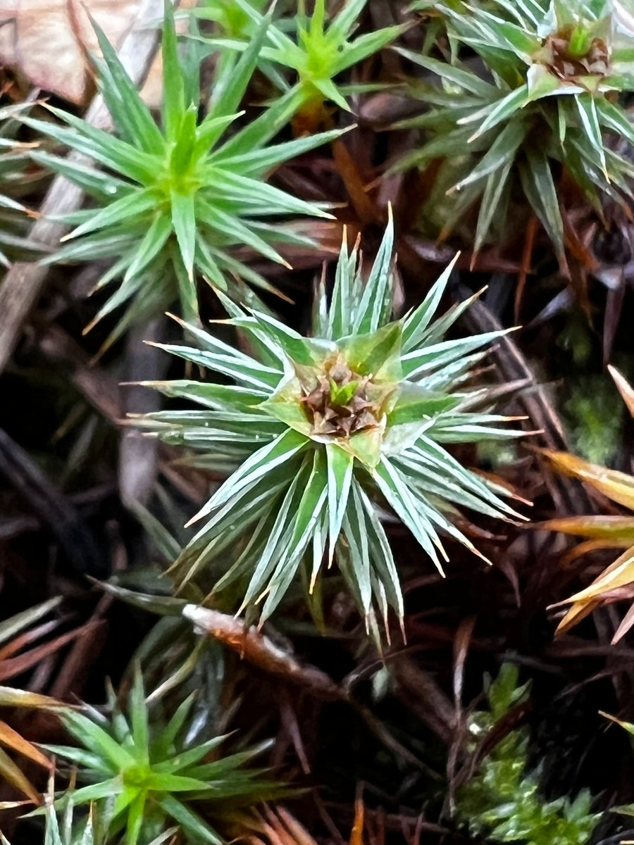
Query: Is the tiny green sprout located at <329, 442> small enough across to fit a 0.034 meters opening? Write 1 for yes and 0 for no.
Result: 1
